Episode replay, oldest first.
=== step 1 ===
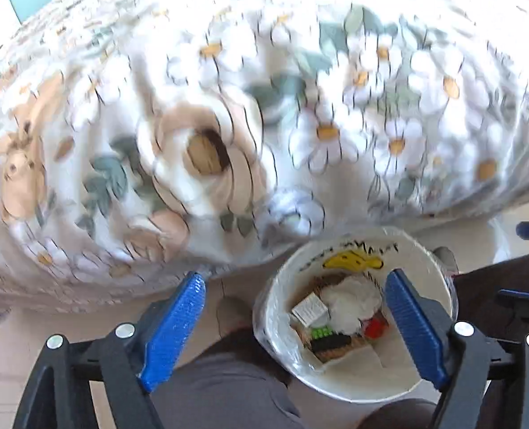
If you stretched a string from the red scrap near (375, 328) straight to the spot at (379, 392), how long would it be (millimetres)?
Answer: ~215 millimetres
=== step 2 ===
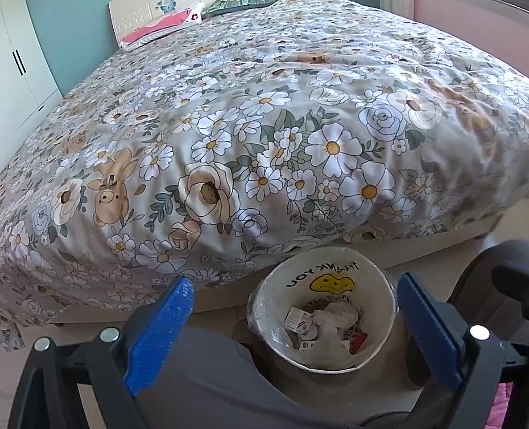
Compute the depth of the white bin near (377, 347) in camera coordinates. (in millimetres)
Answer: ~380 millimetres
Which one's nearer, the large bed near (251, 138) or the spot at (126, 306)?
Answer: the large bed near (251, 138)
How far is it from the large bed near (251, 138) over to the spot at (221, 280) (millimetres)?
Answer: ~287 millimetres
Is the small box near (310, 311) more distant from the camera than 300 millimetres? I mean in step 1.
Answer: yes
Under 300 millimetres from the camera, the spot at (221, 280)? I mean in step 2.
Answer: no
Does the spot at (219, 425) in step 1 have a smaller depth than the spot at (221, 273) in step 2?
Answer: yes
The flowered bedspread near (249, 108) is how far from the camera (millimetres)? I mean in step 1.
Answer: ~152 millimetres
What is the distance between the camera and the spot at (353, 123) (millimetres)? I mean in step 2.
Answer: ~350 millimetres
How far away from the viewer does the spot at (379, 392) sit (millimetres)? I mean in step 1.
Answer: ~273 millimetres
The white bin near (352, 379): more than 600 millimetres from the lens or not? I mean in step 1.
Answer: no
